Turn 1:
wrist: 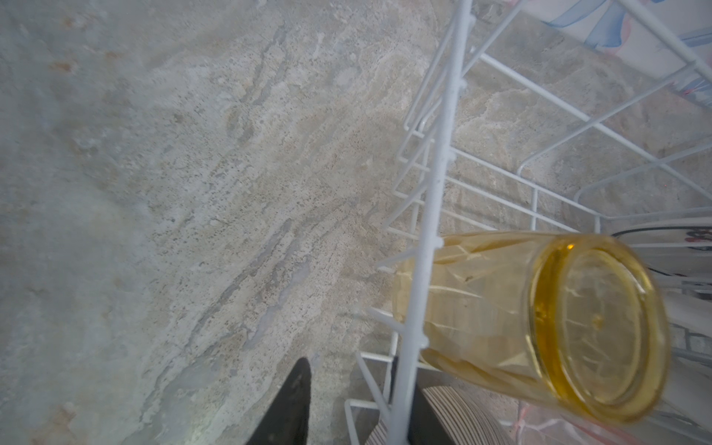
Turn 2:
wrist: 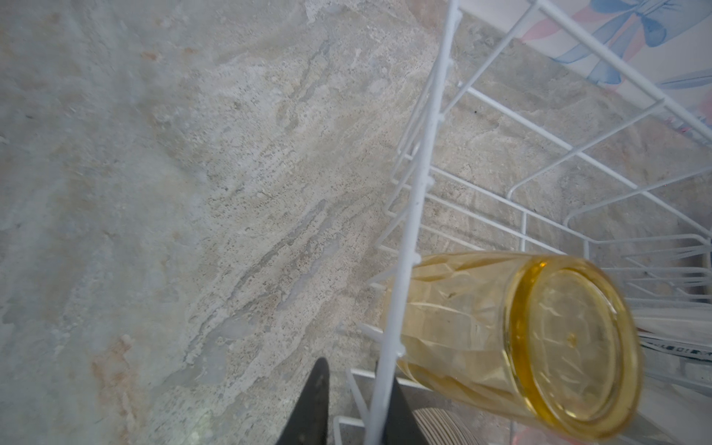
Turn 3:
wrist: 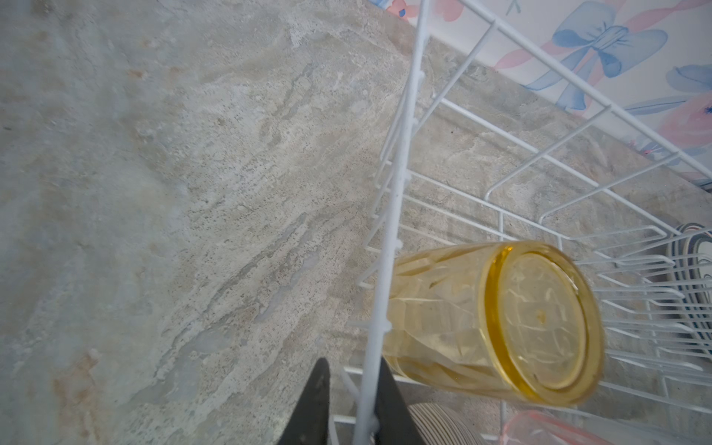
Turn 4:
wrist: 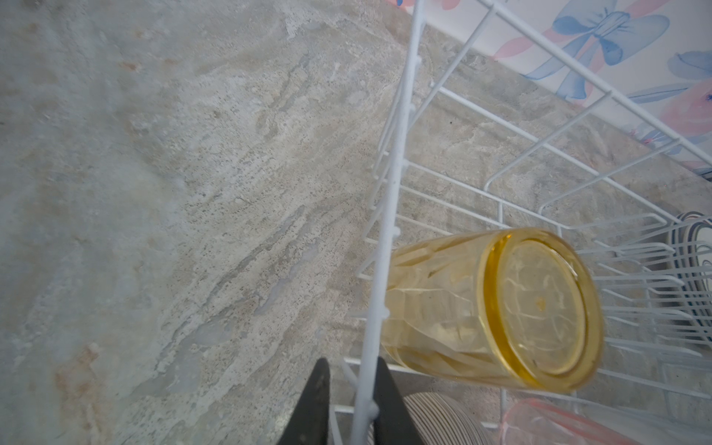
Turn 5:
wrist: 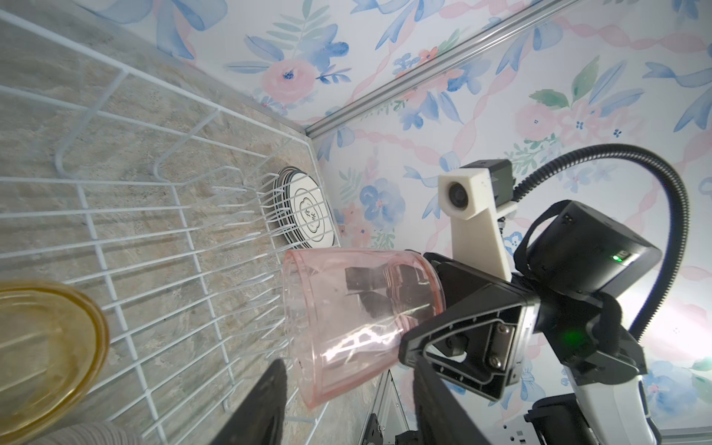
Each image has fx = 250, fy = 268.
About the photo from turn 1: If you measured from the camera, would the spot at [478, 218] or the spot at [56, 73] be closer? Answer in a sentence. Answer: The spot at [56, 73] sits closer.
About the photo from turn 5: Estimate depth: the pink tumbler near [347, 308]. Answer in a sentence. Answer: Its depth is about 128 mm.
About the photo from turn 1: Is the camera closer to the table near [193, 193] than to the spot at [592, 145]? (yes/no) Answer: Yes
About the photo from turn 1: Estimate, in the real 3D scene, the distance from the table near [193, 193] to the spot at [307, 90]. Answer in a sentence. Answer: I'd say 109 mm.
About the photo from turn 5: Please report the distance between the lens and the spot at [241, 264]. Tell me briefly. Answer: 376 mm, roughly.
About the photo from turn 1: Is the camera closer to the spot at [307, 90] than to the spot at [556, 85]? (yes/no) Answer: Yes
